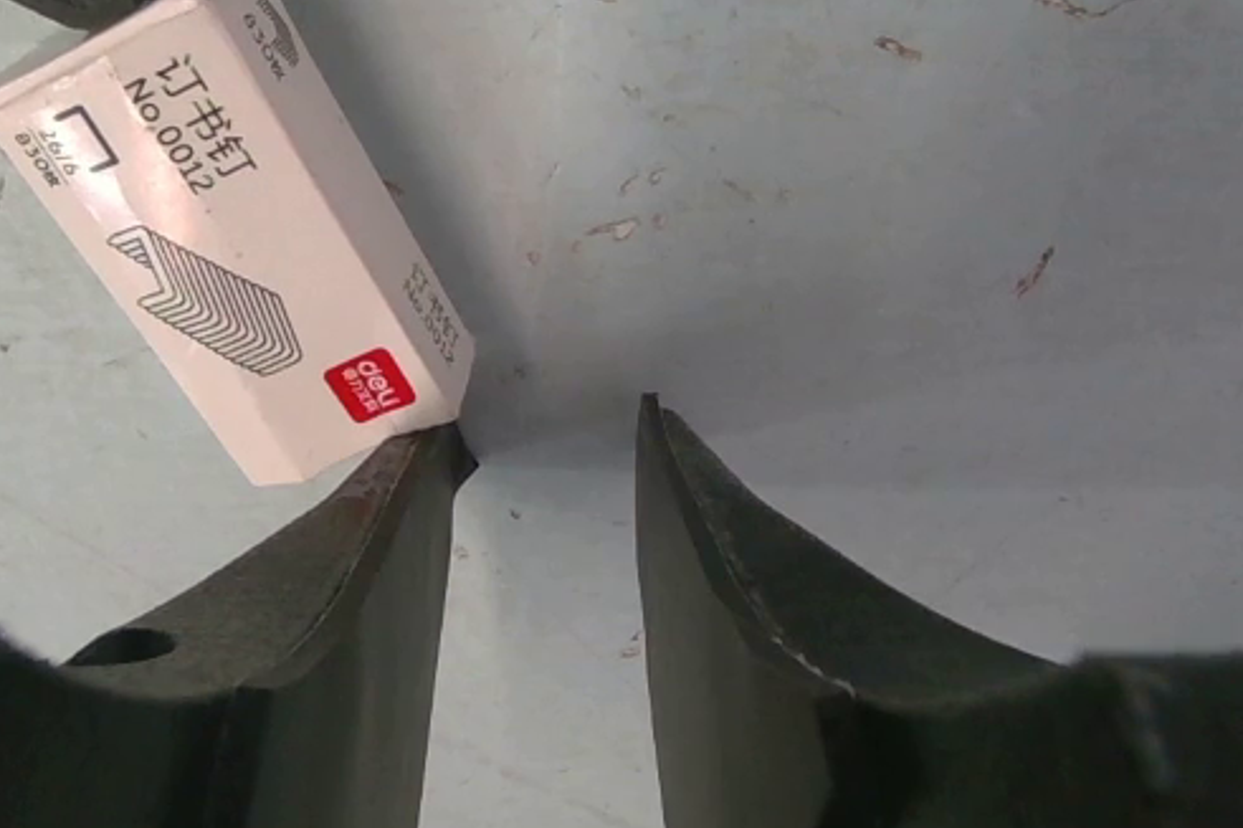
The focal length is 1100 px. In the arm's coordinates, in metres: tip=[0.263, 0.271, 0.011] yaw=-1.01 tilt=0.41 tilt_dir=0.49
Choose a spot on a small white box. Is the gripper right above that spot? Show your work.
Small white box: pixel (173, 132)
Going straight down, the gripper lands at: (538, 417)
Offset right in the image ≈ -0.038 m
Offset up in the image ≈ 0.047 m
Image right, in the arm's axes = (cos(yaw), sin(yaw)) = (cos(-1.01), sin(-1.01)) = (0.532, -0.847)
Image up, in the arm's axes = (-sin(yaw), cos(yaw)) = (0.847, 0.532)
Move = offset right × image right + offset up × image up = -0.038 × (0.532, -0.847) + 0.047 × (0.847, 0.532) = (0.020, 0.057) m
New position = tip + move = (0.263, 0.271) + (0.020, 0.057) = (0.283, 0.328) m
Length of the move = √(0.020² + 0.057²) = 0.060 m
Lined up (within 0.02 m)? 0.060 ≥ 0.02, so no
